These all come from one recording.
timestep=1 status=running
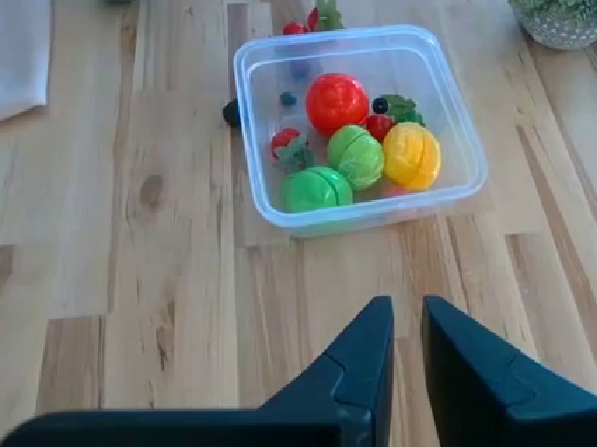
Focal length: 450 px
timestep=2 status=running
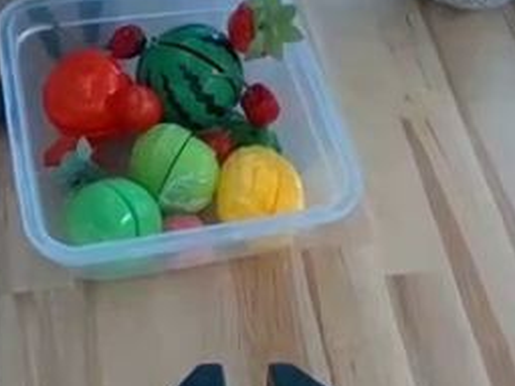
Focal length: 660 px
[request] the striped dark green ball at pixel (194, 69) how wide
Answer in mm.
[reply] 65
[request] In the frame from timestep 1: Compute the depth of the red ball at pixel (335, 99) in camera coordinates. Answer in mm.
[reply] 383
